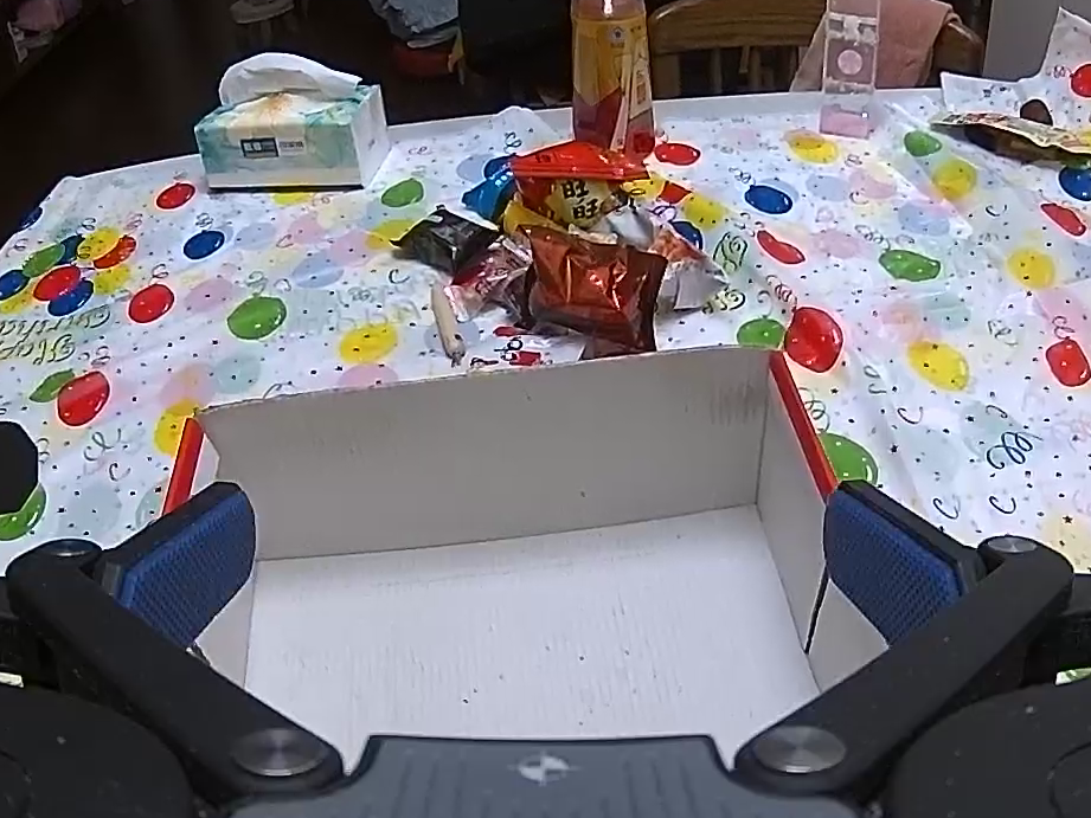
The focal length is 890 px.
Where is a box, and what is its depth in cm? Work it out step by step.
Pixel: (276, 139)
Edges: (288, 93), (297, 187)
Span in pixels = √((297 − 288)² + (187 − 93)²) = 94 px
Physical span ≈ 8.5 cm
Distance = focal length × physical span ÷ span in pixels = 890 × 8.5 ÷ 94 = 80.5 cm
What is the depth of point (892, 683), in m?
0.064
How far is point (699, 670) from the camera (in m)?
0.373
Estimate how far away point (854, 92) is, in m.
0.775
